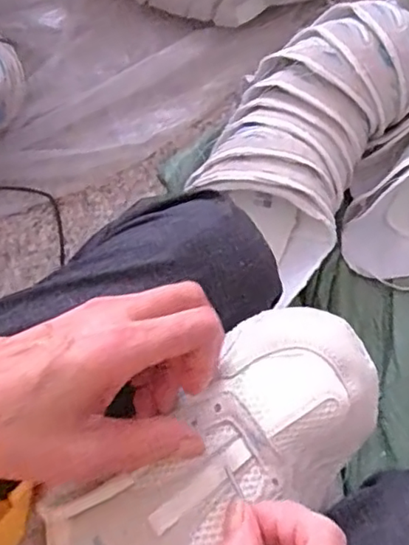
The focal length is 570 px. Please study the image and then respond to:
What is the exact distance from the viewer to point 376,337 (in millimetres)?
727

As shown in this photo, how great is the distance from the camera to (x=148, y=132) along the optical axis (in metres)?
0.822

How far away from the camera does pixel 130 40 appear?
2.815 ft

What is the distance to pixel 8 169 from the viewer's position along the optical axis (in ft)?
2.697

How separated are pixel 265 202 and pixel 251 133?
0.087 metres

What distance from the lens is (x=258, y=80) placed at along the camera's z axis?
0.701 m

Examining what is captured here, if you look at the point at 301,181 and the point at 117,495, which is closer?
the point at 117,495

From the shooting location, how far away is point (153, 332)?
0.936ft

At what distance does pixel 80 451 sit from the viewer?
281 mm

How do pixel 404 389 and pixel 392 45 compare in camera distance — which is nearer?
pixel 392 45

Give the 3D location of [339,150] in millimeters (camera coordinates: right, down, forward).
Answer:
(168, -150, 683)

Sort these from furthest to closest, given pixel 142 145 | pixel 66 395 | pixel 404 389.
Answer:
pixel 142 145
pixel 404 389
pixel 66 395

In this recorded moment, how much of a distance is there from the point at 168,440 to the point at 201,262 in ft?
0.361

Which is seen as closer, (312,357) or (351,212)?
(312,357)

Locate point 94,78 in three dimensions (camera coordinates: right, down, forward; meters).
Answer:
(-0.165, -0.289, 0.827)

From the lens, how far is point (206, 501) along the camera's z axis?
0.316 metres

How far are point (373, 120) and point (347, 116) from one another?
0.104 ft

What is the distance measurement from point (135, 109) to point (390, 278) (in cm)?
43.9

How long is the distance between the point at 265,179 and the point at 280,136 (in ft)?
0.195

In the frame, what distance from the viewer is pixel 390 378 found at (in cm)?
71.5

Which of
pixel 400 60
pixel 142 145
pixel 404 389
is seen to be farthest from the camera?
pixel 142 145

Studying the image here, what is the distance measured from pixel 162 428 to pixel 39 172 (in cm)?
60.4

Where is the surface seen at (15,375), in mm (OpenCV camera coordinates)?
(-83, 43, 272)
